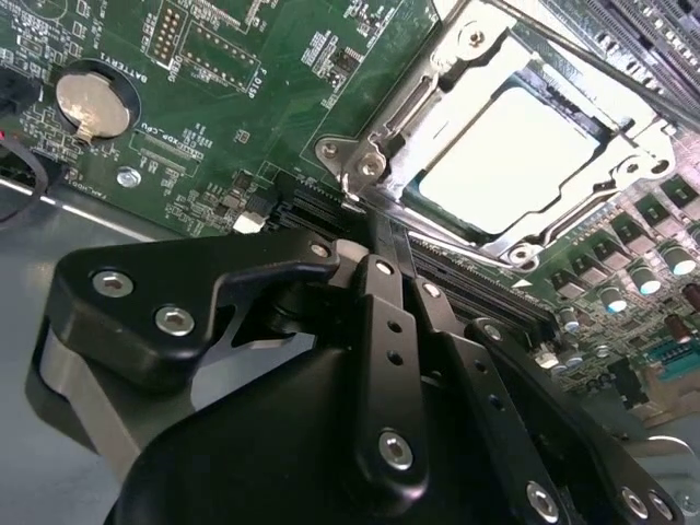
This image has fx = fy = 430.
The silvery-grey cpu at pixel (513, 156) appears at a camera distance of 13.4 centimeters.
The z-distance from the camera to the green motherboard at pixel (242, 109) is 13.2 centimeters.
The distance from the camera to pixel (517, 31) is 11.2 centimeters.
The picture puts pixel (571, 115) at a depth of 12.9 centimeters.
The depth at pixel (360, 132) is 13.8 centimeters.
